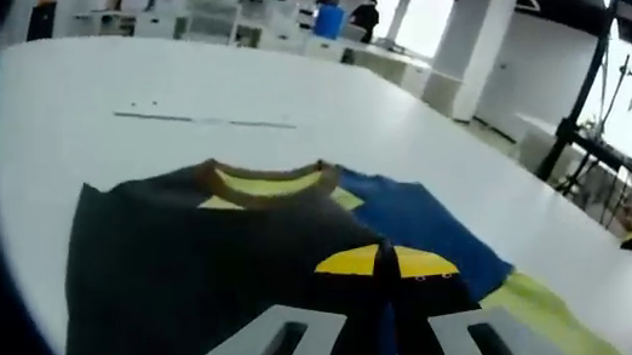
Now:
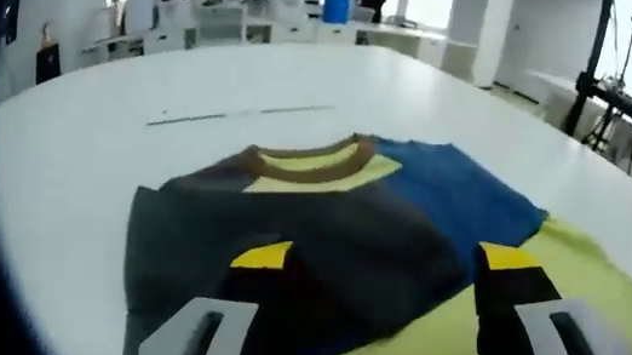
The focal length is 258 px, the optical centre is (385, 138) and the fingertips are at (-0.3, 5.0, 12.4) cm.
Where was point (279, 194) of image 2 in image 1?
[233, 215]
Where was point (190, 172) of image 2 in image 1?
[145, 177]
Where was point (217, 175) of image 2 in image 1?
[171, 185]
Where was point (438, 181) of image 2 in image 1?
[399, 223]
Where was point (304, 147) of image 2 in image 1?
[265, 168]
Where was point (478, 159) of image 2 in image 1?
[446, 204]
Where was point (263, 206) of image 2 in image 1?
[215, 227]
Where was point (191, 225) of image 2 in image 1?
[139, 237]
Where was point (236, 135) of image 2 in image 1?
[199, 143]
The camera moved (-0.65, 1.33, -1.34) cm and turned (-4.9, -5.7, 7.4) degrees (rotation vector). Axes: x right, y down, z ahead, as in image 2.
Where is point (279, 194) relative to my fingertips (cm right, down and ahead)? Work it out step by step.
In image 1: (233, 215)
Lens distortion: too large to triangulate
Depth ≈ 18.4 cm
Right of the camera ≈ -8.2 cm
Down from the camera ≈ 4.3 cm
Offset = (right, down, depth) - fingertips = (-8.2, 4.3, 18.4) - (-0.3, 5.0, 12.4) = (-7.9, -0.7, 6.0) cm
Between the fingers? no
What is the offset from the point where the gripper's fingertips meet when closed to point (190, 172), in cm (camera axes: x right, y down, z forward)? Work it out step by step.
In image 1: (145, 177)
Lens distortion: too large to triangulate
Depth ≈ 18.7 cm
Right of the camera ≈ -18.0 cm
Down from the camera ≈ 3.1 cm
Offset = (right, down, depth) - fingertips = (-18.0, 3.1, 18.7) - (-0.3, 5.0, 12.4) = (-17.7, -1.9, 6.3) cm
Between the fingers? no
